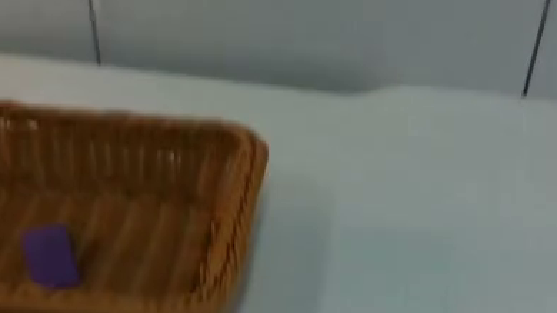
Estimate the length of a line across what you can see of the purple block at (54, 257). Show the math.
Actual span ≈ 3.3 cm
Edge pixels: (24, 264), (76, 253)
Span in pixels = √((76 - 24)² + (264 - 253)²) = 53 px
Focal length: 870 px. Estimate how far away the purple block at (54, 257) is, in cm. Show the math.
Depth = focal length × actual span / span in pixels = 870 × 3.3 / 53 = 54.2 cm
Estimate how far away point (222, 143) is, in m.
0.62
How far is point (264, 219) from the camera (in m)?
0.64
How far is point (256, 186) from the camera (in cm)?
58.1
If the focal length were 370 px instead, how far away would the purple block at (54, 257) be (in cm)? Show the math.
Depth = focal length × actual span / span in pixels = 370 × 3.3 / 53 = 23.0 cm
